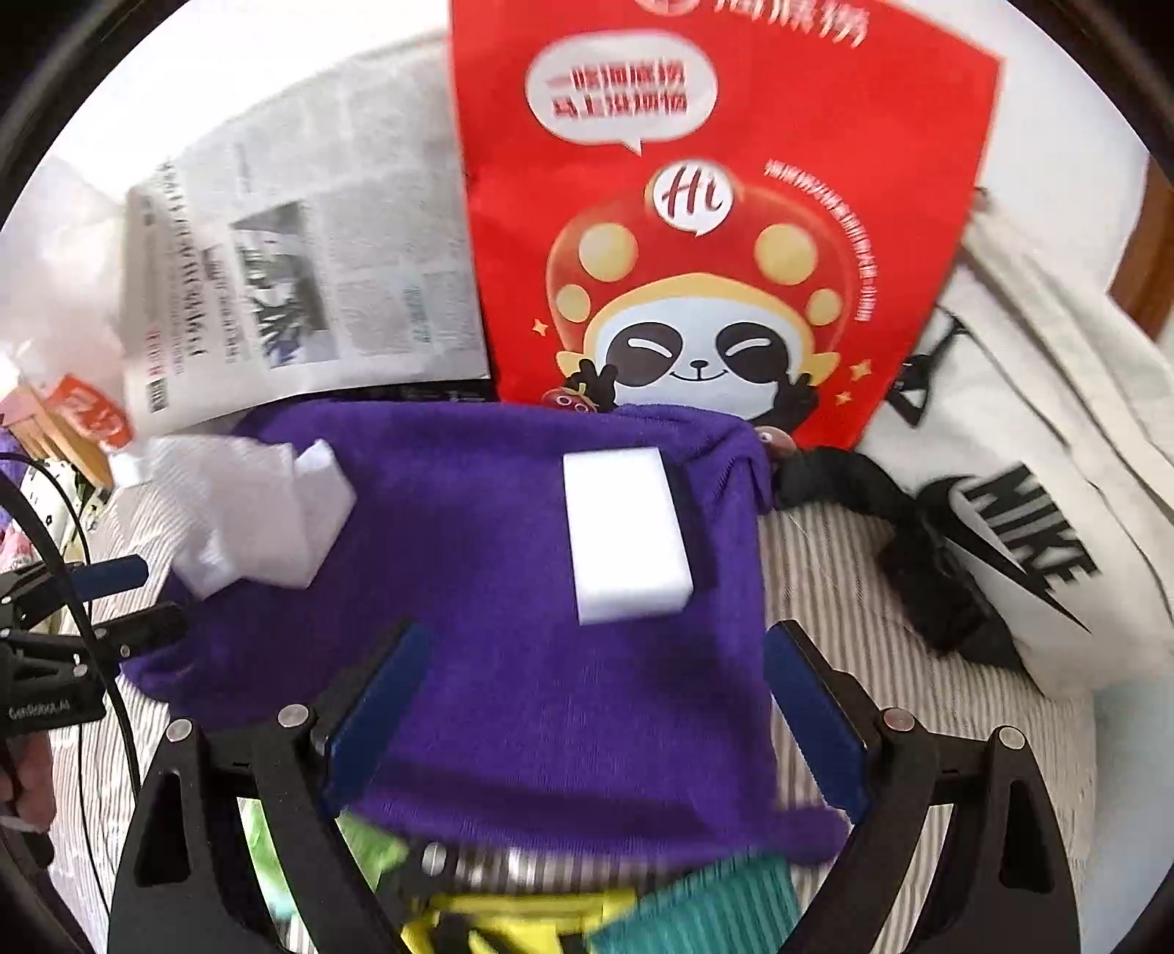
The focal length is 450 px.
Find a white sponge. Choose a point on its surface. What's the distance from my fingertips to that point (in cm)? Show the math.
Where the fingertips would meet: at (600, 623), depth ~ 12.9 cm
White sponge: at (629, 558), depth ~ 19.6 cm
Ahead = object depth - fingertip depth = 19.6 - 12.9 = 6.7 cm
Right of the fingertips ~ 1.3 cm
Down from the fingertips ~ -1.1 cm
Straight-line distance = sqrt(ahead**2 + right**2 + down**2) = sqrt(6.7**2 + 1.3**2 + (-1.1)**2) = 6.9 cm
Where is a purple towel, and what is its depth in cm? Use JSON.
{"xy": [552, 733], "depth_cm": 18.0}
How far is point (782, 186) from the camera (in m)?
0.141
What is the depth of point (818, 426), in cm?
24.1
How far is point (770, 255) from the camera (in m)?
0.166
